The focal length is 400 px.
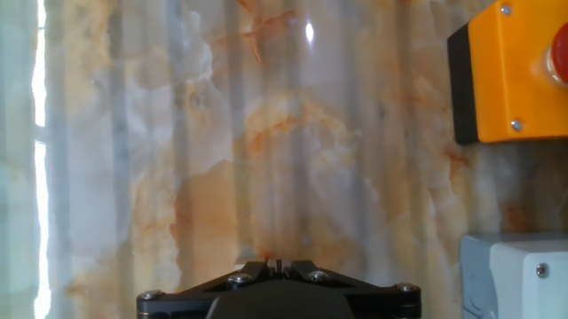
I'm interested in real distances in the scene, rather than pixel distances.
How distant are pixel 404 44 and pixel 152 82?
0.177 metres

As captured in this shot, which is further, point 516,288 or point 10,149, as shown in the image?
point 10,149

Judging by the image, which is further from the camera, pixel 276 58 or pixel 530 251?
pixel 276 58

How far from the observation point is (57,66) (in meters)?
0.273

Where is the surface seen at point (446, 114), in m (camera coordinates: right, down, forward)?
(0.112, -0.029, 0.282)

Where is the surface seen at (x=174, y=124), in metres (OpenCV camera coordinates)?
(-0.077, -0.021, 0.274)

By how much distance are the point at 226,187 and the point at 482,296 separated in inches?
6.96

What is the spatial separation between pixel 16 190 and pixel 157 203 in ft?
0.306

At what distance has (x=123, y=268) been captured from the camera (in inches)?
10.56

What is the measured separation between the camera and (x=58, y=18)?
275 millimetres

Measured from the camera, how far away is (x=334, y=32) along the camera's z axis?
0.925 ft

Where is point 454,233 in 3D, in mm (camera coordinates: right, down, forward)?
(116, 54, 278)

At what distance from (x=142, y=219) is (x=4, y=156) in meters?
0.101

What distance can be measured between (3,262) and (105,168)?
90 millimetres

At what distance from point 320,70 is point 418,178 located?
0.333 ft

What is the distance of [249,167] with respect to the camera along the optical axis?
27.5cm

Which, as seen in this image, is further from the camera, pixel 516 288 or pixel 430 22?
pixel 430 22

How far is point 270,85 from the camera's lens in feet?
0.913

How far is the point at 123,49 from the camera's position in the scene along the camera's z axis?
10.86 inches

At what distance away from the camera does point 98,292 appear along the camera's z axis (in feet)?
0.875

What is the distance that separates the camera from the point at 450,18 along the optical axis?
11.25 inches
